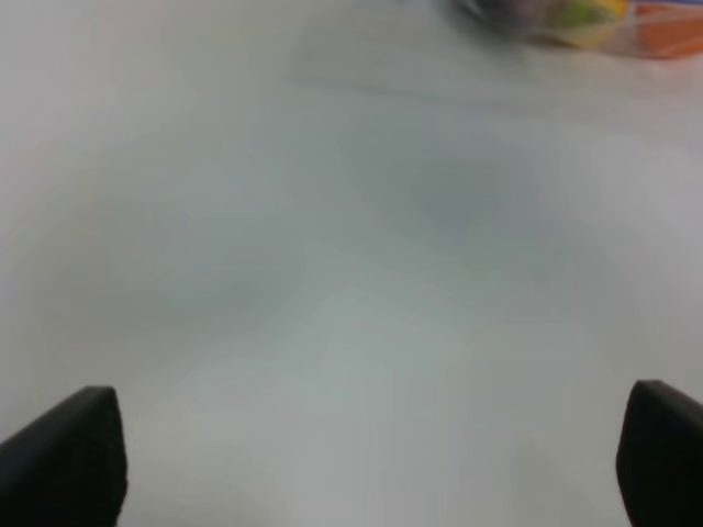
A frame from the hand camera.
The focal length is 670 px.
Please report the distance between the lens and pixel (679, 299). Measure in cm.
39.8

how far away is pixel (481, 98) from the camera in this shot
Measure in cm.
44.4

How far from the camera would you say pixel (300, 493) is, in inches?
14.0

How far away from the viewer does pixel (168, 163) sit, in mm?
396

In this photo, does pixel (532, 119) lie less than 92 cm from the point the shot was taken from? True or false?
True

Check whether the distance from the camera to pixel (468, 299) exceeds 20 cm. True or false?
True

